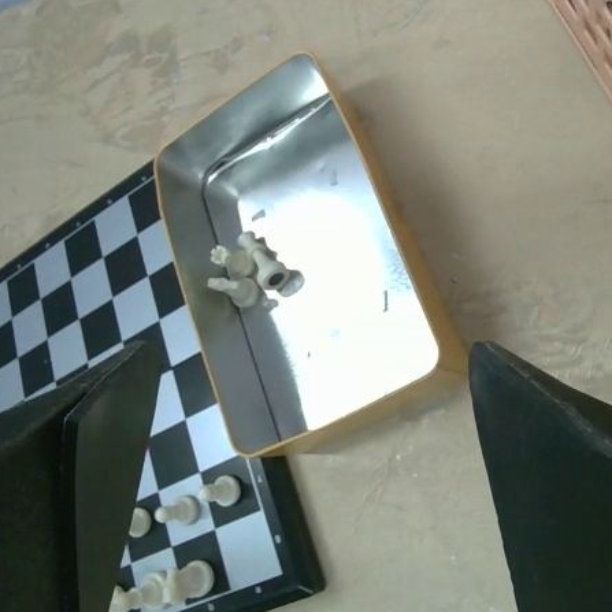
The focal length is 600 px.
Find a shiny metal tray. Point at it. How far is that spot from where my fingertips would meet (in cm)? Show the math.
Where the fingertips would meet: pixel (312, 353), depth: about 15.0 cm
Shiny metal tray: pixel (266, 173), depth: about 36.9 cm
Ahead = object depth - fingertip depth = 36.9 - 15.0 = 21.9 cm
Right of the fingertips: about -3.1 cm
Down from the fingertips: about -8.9 cm
Total distance = sqrt(ahead^2 + right^2 + down^2) = sqrt(21.9^2 + (-3.1)^2 + (-8.9)^2) = 23.8 cm
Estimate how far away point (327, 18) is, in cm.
37.5
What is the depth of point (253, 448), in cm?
30.4
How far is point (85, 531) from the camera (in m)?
0.103
